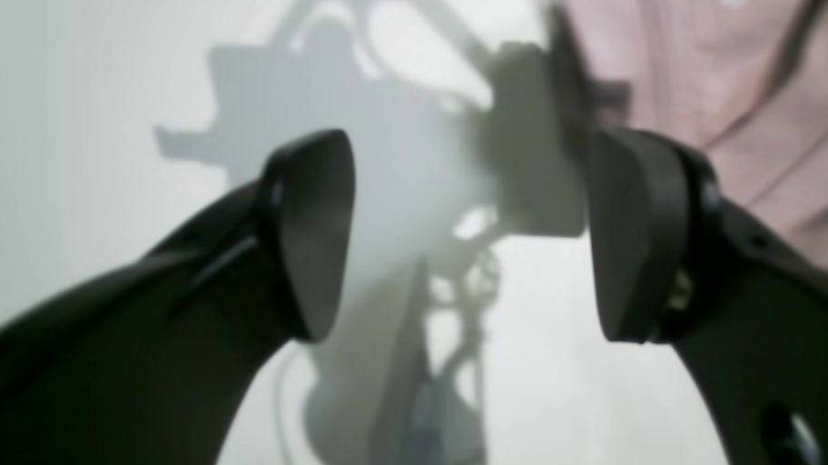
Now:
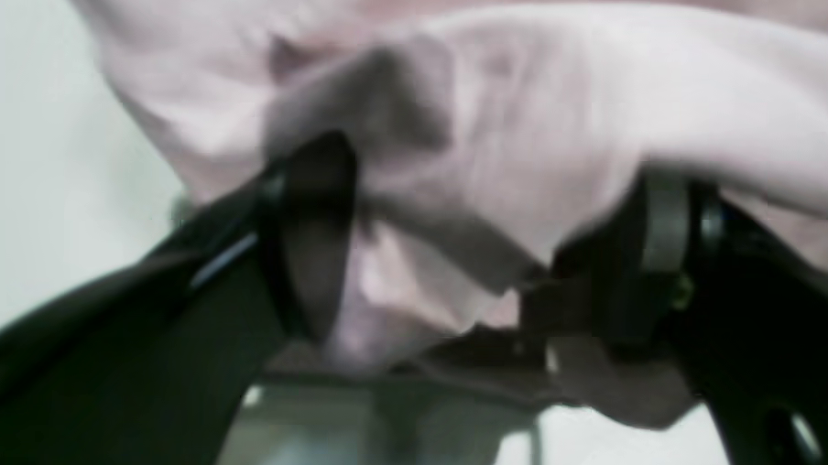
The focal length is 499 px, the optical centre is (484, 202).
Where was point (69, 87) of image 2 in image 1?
out of view
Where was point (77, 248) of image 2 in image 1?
[425, 125]
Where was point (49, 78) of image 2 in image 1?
out of view
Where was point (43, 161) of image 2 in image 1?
[411, 49]
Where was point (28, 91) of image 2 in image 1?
out of view
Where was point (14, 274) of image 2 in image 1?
[367, 133]
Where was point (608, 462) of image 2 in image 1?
hidden
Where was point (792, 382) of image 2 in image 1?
on the gripper
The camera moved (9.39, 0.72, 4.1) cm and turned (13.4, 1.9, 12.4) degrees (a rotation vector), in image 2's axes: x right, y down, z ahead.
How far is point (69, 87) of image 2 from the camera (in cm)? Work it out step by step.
Same point in image 1: out of view, so can't triangulate
Depth ≈ 14.8 cm
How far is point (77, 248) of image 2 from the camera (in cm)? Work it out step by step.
Same point in image 1: (425, 125)
Lens distortion: small
Corrected for the turn = (425, 125) rotated by (-13.4, -1.9, -12.4) degrees = (406, 258)
Shift in x = 406 - 77 = 329 px
Pixels from centre = 406 - 484 = -78 px
Depth = (focal length · move right - pixels from centre · move ahead) / shift = (499 · 9.39 - (-78) · 4.1) / 329 = (4685.61 - (-319.8)) / 329 = 5005.41 / 329 = 15.2 cm
